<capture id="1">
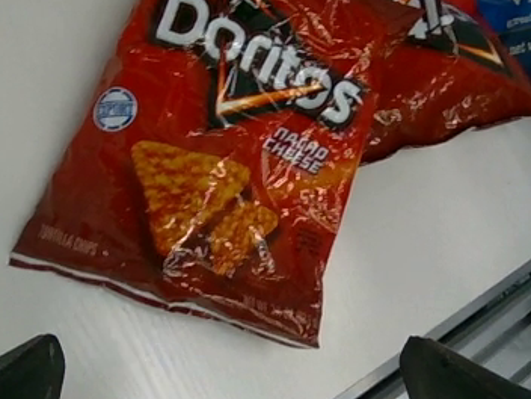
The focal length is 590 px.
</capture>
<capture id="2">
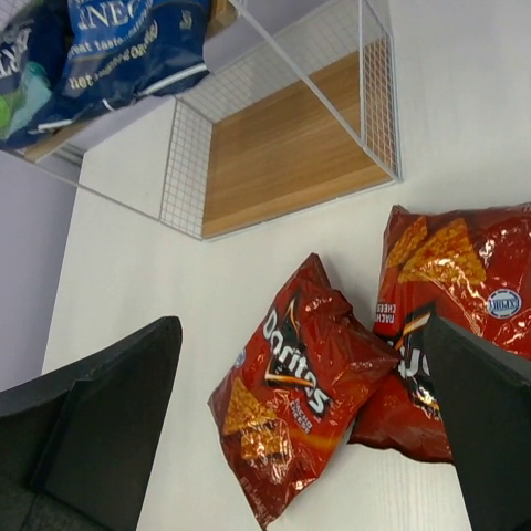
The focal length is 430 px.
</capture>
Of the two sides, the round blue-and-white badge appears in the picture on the right.
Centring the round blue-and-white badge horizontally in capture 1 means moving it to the right.
